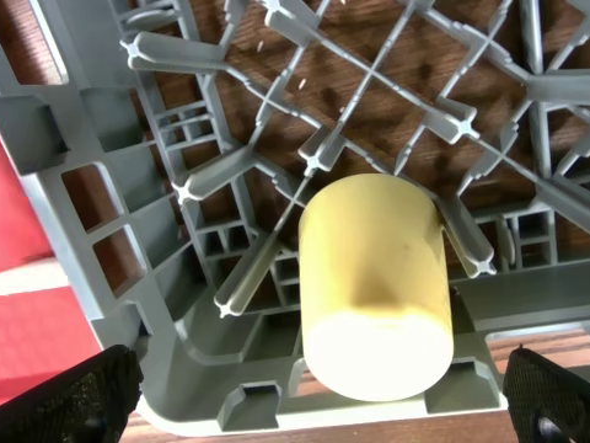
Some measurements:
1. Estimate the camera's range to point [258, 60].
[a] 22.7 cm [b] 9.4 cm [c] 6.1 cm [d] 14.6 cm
a
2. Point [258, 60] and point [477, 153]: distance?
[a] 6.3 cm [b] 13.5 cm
b
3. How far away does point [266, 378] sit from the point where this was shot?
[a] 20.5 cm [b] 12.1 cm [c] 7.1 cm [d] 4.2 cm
a
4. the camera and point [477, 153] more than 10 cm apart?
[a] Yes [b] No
a
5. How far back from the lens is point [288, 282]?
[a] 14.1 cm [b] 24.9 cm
b
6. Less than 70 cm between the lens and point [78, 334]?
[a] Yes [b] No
a
